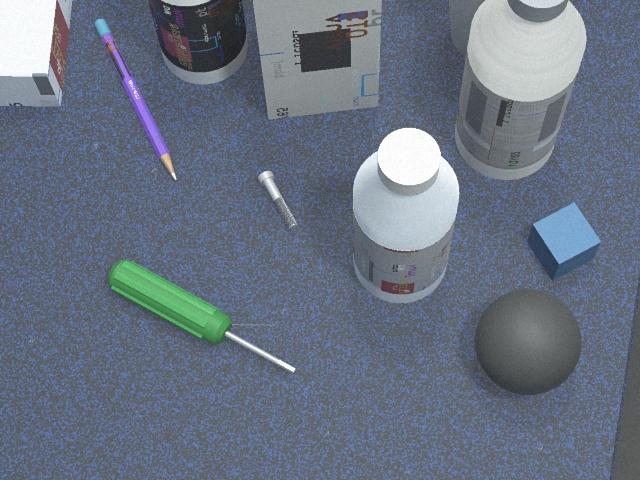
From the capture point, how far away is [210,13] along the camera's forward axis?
0.743 metres

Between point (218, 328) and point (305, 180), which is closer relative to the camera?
point (218, 328)

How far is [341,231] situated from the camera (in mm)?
776

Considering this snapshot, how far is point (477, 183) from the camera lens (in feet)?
2.576

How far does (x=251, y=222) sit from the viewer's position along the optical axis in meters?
0.779

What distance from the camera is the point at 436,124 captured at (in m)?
0.800

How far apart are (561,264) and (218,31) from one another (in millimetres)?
233

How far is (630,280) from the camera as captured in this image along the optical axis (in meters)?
0.761

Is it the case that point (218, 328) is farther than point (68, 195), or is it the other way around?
point (68, 195)

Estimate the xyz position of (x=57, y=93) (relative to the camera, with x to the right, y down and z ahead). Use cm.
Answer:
(-15.6, -8.7, 80.1)

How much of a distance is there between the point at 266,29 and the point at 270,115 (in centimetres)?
9.9

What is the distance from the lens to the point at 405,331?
29.64 inches

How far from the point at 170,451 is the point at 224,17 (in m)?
0.243

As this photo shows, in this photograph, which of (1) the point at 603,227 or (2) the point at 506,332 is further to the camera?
(1) the point at 603,227

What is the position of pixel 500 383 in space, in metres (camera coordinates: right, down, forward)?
(0.095, 0.076, 0.709)

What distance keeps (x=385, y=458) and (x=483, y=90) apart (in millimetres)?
204

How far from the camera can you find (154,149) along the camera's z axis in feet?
2.619
